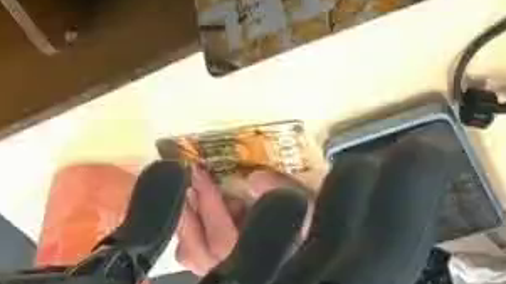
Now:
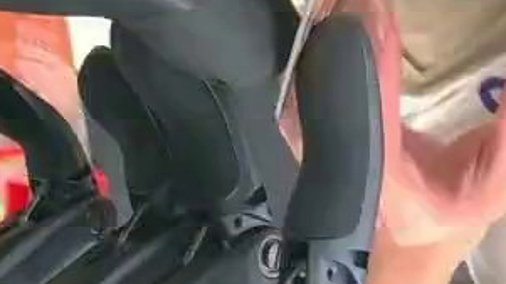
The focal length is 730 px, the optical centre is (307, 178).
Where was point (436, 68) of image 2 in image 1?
out of view
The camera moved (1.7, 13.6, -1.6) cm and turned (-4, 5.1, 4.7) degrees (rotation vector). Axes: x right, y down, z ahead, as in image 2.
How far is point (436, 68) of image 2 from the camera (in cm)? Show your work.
Match in image 1: out of view, so can't triangulate
Depth: about 88.0 cm
